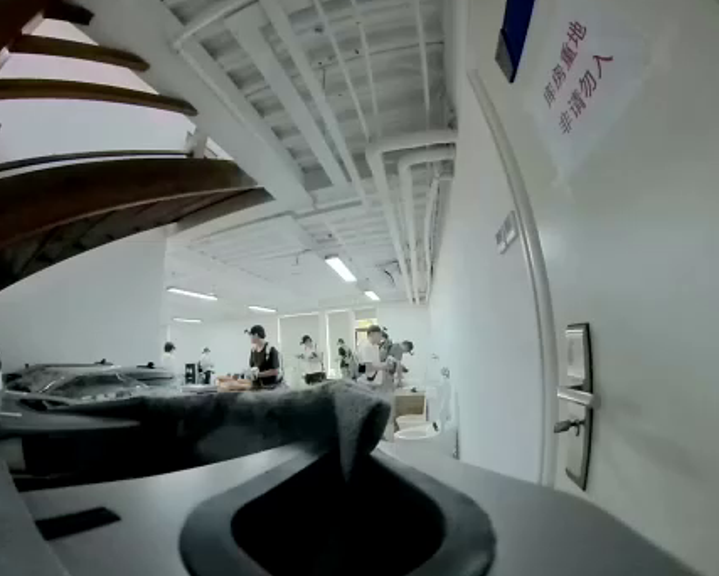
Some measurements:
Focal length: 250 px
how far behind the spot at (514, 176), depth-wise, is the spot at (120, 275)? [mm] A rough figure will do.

1083 millimeters

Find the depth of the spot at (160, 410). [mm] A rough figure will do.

133 millimeters

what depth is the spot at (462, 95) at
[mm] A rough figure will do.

1003 millimeters

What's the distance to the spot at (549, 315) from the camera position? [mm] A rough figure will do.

549 millimeters

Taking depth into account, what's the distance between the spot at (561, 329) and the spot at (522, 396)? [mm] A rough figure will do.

402 millimeters

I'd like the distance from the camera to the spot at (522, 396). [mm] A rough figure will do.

754 millimeters

